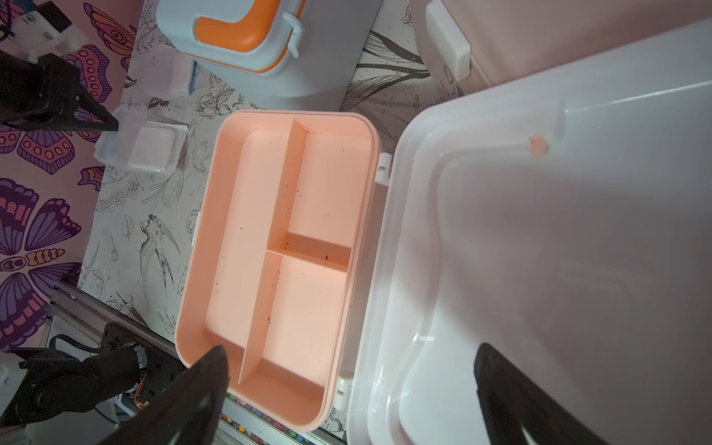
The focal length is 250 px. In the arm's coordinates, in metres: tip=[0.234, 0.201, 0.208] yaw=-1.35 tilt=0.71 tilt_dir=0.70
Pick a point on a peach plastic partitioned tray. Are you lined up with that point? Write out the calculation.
Peach plastic partitioned tray: at (265, 303)
Spot straight below the gripper: (395, 316)
Error right in the picture ≈ -0.110 m
Error up in the picture ≈ 0.001 m
Picture right, in the arm's axes = (cos(yaw), sin(yaw)) = (cos(-1.35), sin(-1.35)) = (0.219, -0.976)
Picture up, in the arm's axes = (-sin(yaw), cos(yaw)) = (0.976, 0.219)
Move = error right · picture right + error up · picture up = -0.110 · (0.219, -0.976) + 0.001 · (0.976, 0.219) = (-0.023, 0.108) m
Target = tip + move = (0.234, 0.201) + (-0.023, 0.108) = (0.211, 0.309) m
Distance to move = √((-0.023)² + 0.108²) = 0.110 m
Lined up (within 0.02 m)? 0.110 ≥ 0.02, so no
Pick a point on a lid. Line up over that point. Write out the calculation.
Lid: at (231, 33)
Spot straight below the gripper: (395, 316)
Error right in the picture ≈ -0.126 m
Error up in the picture ≈ 0.212 m
Picture right, in the arm's axes = (cos(yaw), sin(yaw)) = (cos(-1.35), sin(-1.35)) = (0.219, -0.976)
Picture up, in the arm's axes = (-sin(yaw), cos(yaw)) = (0.976, 0.219)
Move = error right · picture right + error up · picture up = -0.126 · (0.219, -0.976) + 0.212 · (0.976, 0.219) = (0.179, 0.169) m
Target = tip + move = (0.234, 0.201) + (0.179, 0.169) = (0.413, 0.370) m
Distance to move = √(0.179² + 0.169²) = 0.246 m
Lined up before moving (within 0.02 m)? 0.246 ≥ 0.02, so no
